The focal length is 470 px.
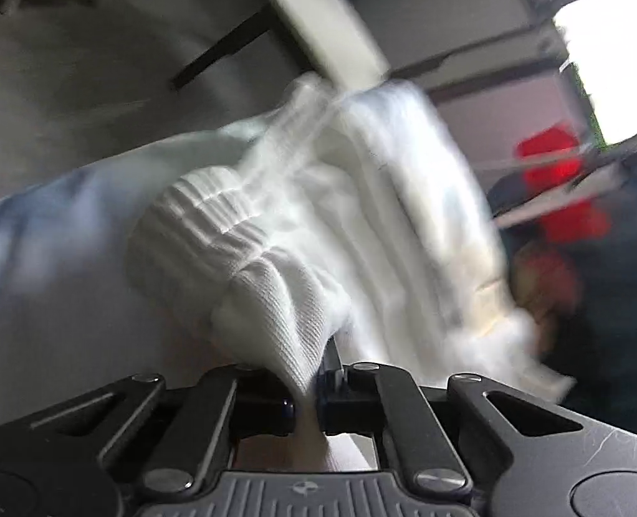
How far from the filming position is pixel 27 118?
2.828 feet

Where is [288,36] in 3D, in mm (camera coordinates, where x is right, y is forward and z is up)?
(-68, 984, 510)

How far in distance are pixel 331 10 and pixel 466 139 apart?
2.730 ft

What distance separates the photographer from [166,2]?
1.279m

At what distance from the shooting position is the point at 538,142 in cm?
130.8

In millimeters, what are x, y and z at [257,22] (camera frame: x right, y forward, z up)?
(-146, 1009, 567)

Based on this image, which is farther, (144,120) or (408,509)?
(144,120)

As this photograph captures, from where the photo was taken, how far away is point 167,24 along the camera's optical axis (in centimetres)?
126.4

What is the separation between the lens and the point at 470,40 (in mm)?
1598

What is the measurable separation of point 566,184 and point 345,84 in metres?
0.674

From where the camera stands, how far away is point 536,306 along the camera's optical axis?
143.9cm

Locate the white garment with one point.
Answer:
[302,236]

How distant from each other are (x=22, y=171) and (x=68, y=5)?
0.522m

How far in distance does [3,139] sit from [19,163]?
0.066 metres

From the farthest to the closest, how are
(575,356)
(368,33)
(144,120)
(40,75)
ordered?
1. (368,33)
2. (575,356)
3. (144,120)
4. (40,75)

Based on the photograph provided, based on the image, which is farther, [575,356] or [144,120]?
[575,356]

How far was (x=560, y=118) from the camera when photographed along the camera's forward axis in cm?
152.9

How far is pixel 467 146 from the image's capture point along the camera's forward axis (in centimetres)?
173.2
